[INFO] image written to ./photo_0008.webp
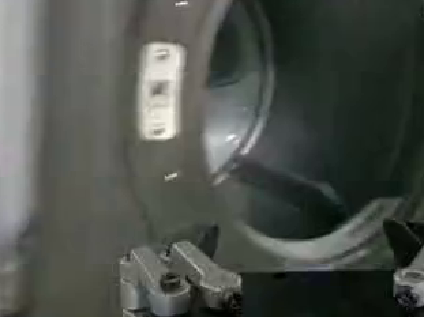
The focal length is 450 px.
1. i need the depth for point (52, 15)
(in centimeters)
34.9 centimetres
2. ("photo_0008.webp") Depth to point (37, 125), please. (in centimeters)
37.5 centimetres
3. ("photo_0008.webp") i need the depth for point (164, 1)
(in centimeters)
37.3 centimetres
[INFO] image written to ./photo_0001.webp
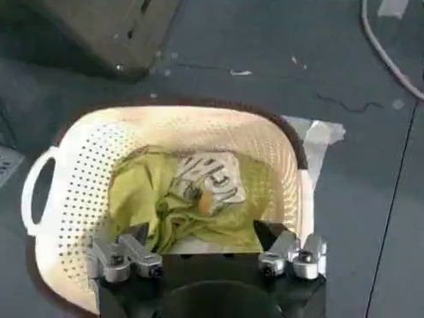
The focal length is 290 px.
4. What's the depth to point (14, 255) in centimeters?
65.2 centimetres
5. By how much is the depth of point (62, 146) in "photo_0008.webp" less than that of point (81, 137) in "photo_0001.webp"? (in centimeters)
7.8 centimetres
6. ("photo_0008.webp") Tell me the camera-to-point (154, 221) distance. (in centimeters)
41.5 centimetres
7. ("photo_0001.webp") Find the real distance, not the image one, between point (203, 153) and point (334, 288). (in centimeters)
32.7 centimetres
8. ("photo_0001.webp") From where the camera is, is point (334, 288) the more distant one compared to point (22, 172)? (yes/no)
no
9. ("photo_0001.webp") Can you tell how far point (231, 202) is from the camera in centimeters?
51.1 centimetres
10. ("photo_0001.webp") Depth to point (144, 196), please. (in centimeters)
50.9 centimetres
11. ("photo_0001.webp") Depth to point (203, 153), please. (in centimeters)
53.9 centimetres
